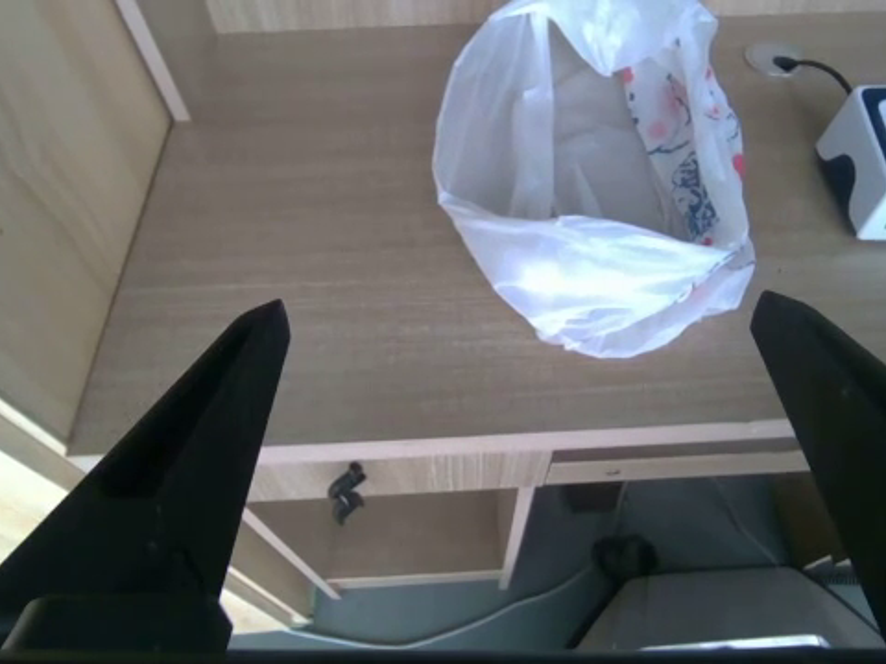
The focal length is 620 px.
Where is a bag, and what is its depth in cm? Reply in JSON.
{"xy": [591, 163], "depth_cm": 51.8}
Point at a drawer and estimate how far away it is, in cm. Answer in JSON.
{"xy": [508, 469], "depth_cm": 48.6}
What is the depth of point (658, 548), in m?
1.04
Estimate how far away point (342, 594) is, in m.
0.99
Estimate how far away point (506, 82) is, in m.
0.54
